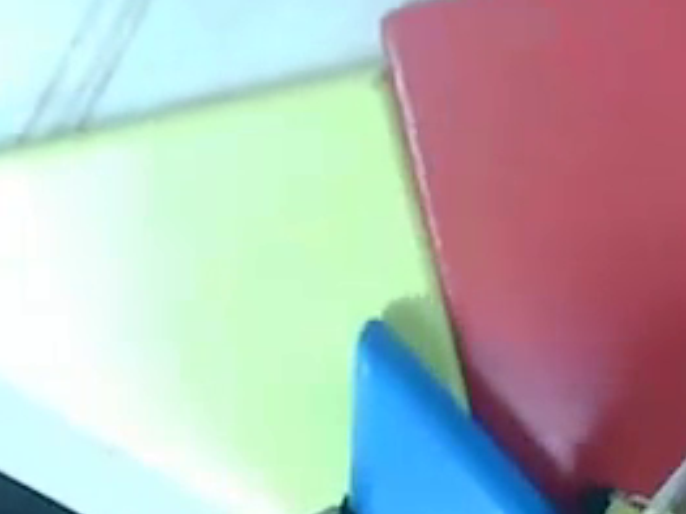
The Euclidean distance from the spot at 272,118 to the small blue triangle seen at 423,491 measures 40 mm.
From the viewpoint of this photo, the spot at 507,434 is 124 mm away.
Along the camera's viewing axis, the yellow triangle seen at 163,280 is 127 mm out.
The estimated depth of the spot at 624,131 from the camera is 114 mm.
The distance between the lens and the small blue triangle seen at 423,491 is 114 mm.
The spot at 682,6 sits 110 mm from the camera.
